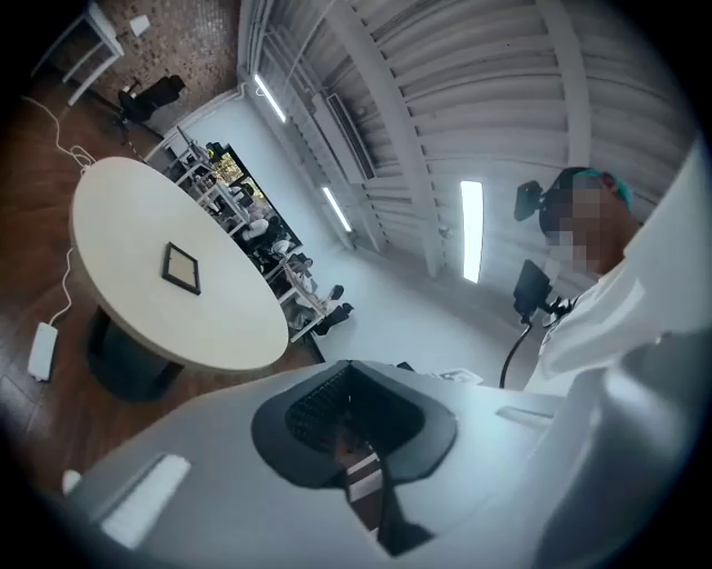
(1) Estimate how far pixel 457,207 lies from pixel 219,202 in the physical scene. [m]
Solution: 3.88 m
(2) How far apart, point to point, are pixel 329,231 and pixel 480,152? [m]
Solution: 3.78 m
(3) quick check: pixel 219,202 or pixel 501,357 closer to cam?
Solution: Pixel 501,357
